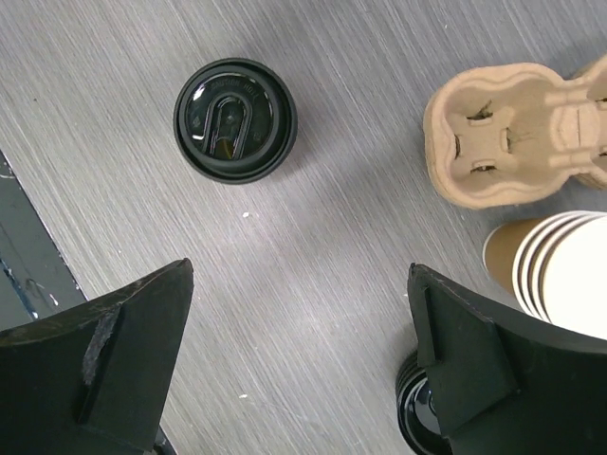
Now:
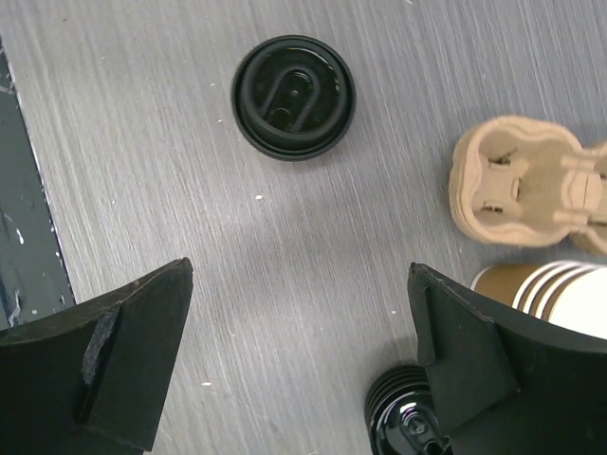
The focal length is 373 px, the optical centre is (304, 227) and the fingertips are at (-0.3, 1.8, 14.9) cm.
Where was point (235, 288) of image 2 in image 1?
[246, 305]
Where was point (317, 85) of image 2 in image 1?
[248, 105]
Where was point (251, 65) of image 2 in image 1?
[183, 107]
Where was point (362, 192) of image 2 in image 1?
[345, 184]
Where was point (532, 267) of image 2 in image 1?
[533, 224]
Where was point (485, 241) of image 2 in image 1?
[474, 208]
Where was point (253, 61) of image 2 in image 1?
[183, 102]
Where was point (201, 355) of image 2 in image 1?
[232, 372]
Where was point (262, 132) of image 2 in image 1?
[210, 167]
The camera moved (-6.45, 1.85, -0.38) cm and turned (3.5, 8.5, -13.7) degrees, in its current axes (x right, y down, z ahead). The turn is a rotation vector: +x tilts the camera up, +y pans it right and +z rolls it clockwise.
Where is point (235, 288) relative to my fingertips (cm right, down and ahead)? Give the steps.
Match in image 1: (246, 305)
Lens distortion: small
With the camera's turn undone = (246, 305) rotated by (-3.5, -8.5, 13.7) degrees = (166, 309)
Disparity in x = 166 - 235 = -69 px
Pixels from centre = 166 - 304 = -138 px
Depth = (focal length × move right - pixels from centre × move ahead) / disparity = (373 × (-6.45) - (-138) × (-0.38)) / (-69) = (-2405.85 - 52.44) / (-69) = -2458.29 / (-69) = 35.6 cm
Right of the camera = (x - centre x) × depth / focal length = (235 - 304) × 35.6 / 373 = -6.6 cm
Down from the camera = (y - centre y) × depth / focal length = (288 - 227) × 35.6 / 373 = 5.8 cm
Offset = (right, down, depth) - fingertips = (-6.6, 5.8, 35.6) - (-0.3, 1.8, 14.9) = (-6.3, 4.0, 20.7) cm
Would the fingertips close on that exact spot? no
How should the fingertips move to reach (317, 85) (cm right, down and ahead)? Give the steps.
Match in image 1: (248, 105)
Lens distortion: small
With the camera's turn undone = (248, 105) rotated by (-3.5, -8.5, 13.7) degrees = (220, 110)
Disparity in x = 220 - 317 = -97 px
Pixels from centre = 220 - 304 = -84 px
Depth = (focal length × move right - pixels from centre × move ahead) / disparity = (373 × (-6.45) - (-84) × (-0.38)) / (-97) = (-2405.85 - 31.92) / (-97) = -2437.77 / (-97) = 25.1 cm
Right of the camera = (x - centre x) × depth / focal length = (317 - 304) × 25.1 / 373 = 0.9 cm
Down from the camera = (y - centre y) × depth / focal length = (85 - 227) × 25.1 / 373 = -9.6 cm
Offset = (right, down, depth) - fingertips = (0.9, -9.6, 25.1) - (-0.3, 1.8, 14.9) = (1.2, -11.4, 10.2) cm
Would the fingertips close on that exact spot? no
